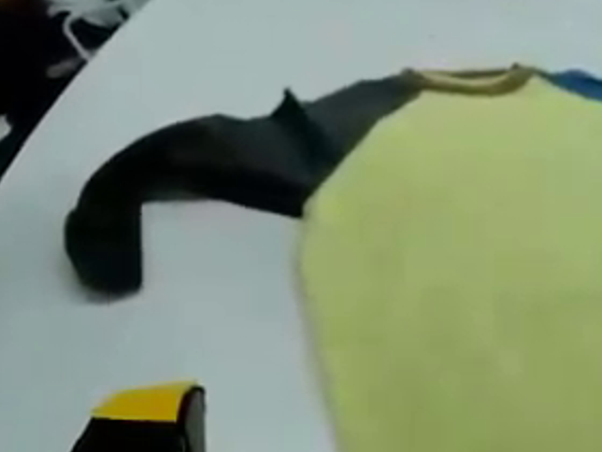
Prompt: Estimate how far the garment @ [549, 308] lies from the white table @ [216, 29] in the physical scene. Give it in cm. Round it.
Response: 60 cm

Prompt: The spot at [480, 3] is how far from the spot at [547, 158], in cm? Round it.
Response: 50 cm

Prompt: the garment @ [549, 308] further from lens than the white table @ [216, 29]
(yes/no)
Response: No

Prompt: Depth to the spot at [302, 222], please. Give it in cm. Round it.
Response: 28 cm

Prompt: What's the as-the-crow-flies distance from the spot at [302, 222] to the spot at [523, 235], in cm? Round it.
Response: 13 cm

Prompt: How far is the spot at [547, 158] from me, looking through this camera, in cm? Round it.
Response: 30 cm

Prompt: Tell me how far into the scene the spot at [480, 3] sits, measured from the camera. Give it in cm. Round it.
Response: 66 cm

